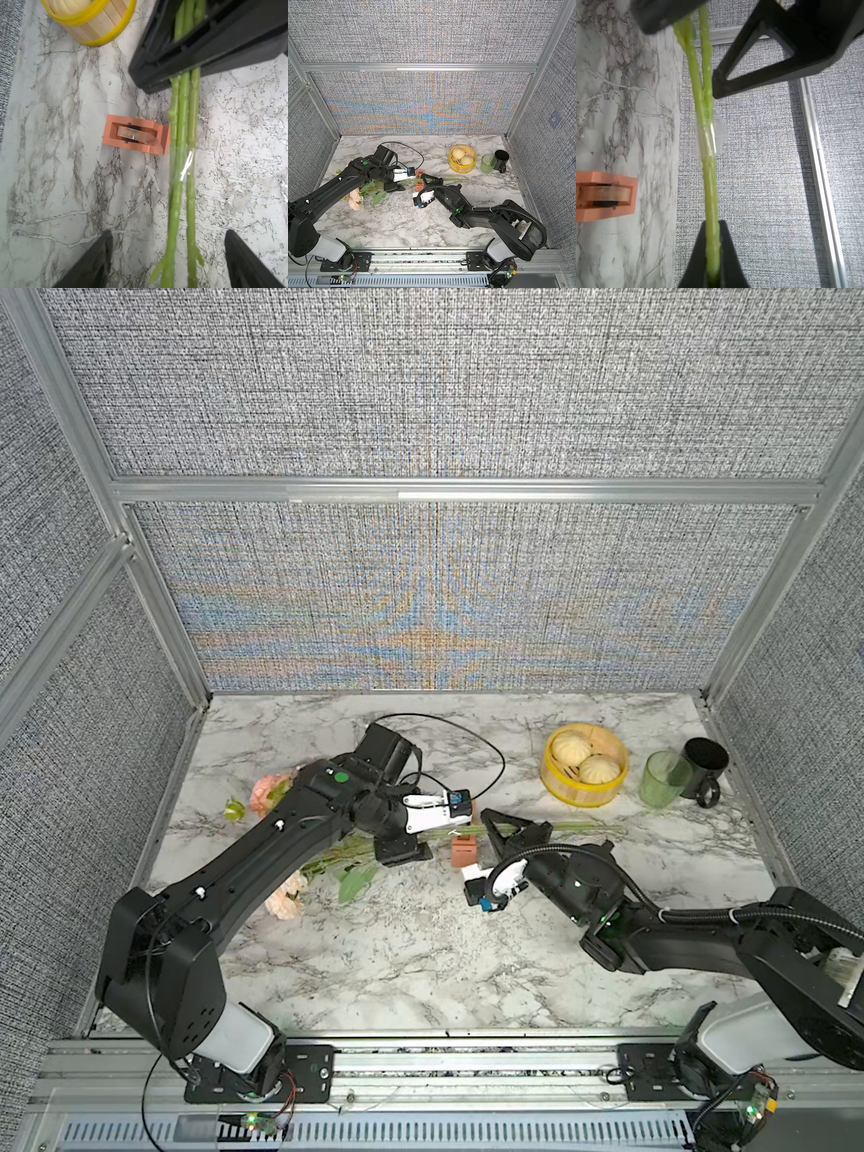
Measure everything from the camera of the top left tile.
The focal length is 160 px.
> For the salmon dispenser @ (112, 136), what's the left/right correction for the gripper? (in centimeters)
7.6 to the left
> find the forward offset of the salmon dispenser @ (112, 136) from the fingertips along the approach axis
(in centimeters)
15.4
